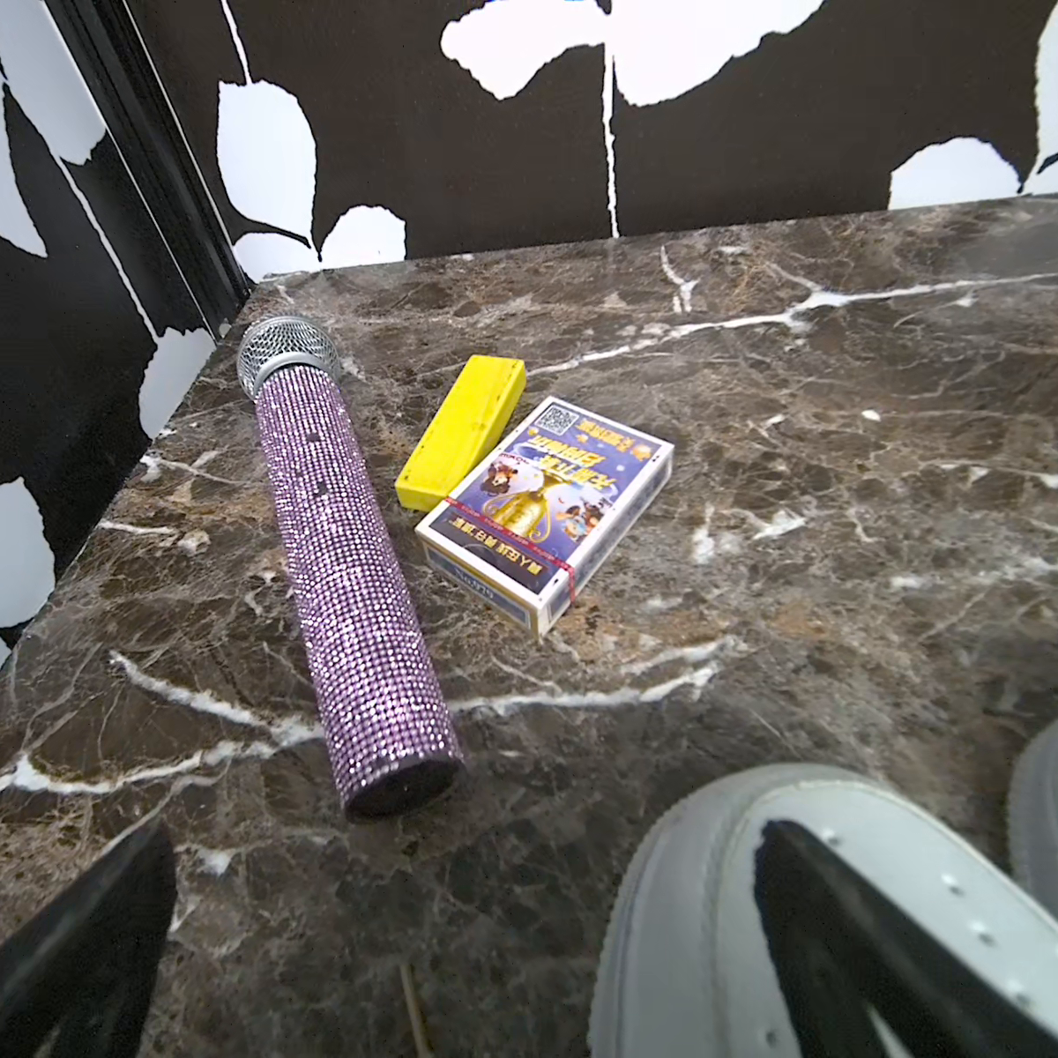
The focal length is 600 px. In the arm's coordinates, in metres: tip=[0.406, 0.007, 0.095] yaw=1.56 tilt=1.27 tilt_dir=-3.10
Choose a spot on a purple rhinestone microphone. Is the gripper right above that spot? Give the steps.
Purple rhinestone microphone: pixel (347, 586)
Going straight down, the gripper lands at: (512, 964)
Error right in the image ≈ -0.045 m
Error up in the image ≈ 0.093 m
Image right, in the arm's axes = (cos(yaw), sin(yaw)) = (cos(1.56), sin(1.56)) = (0.011, 1.000)
Image up, in the arm's axes = (-sin(yaw), cos(yaw)) = (-1.000, 0.011)
Move = error right * image right + error up * image up = -0.045 * (0.011, 1.000) + 0.093 * (-1.000, 0.011) = (-0.093, -0.044) m
Target = tip + move = (0.406, 0.007) + (-0.093, -0.044) = (0.313, -0.037) m
Length of the move = sqrt((-0.093)^2 + (-0.044)^2) = 0.103 m
Lined up (within 0.02 m)? 0.103 >= 0.02, so no
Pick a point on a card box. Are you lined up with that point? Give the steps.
Card box: pixel (545, 512)
Going straight down, the gripper lands at: (512, 964)
Error right in the image ≈ 0.024 m
Error up in the image ≈ 0.126 m
Image right, in the arm's axes = (cos(yaw), sin(yaw)) = (cos(1.56), sin(1.56)) = (0.011, 1.000)
Image up, in the arm's axes = (-sin(yaw), cos(yaw)) = (-1.000, 0.011)
Move = error right * image right + error up * image up = 0.024 * (0.011, 1.000) + 0.126 * (-1.000, 0.011) = (-0.126, 0.025) m
Target = tip + move = (0.406, 0.007) + (-0.126, 0.025) = (0.280, 0.032) m
Length of the move = sqrt((-0.126)^2 + 0.025^2) = 0.128 m
Lined up (within 0.02 m)? 0.128 >= 0.02, so no
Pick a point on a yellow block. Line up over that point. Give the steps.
Yellow block: pixel (463, 429)
Going straight down, the gripper lands at: (512, 964)
Error right in the image ≈ -0.008 m
Error up in the image ≈ 0.185 m
Image right, in the arm's axes = (cos(yaw), sin(yaw)) = (cos(1.56), sin(1.56)) = (0.011, 1.000)
Image up, in the arm's axes = (-sin(yaw), cos(yaw)) = (-1.000, 0.011)
Move = error right * image right + error up * image up = -0.008 * (0.011, 1.000) + 0.185 * (-1.000, 0.011) = (-0.185, -0.006) m
Target = tip + move = (0.406, 0.007) + (-0.185, -0.006) = (0.221, 0.001) m
Length of the move = sqrt((-0.185)^2 + (-0.006)^2) = 0.185 m
Lined up before moving (within 0.02 m)? 0.185 >= 0.02, so no
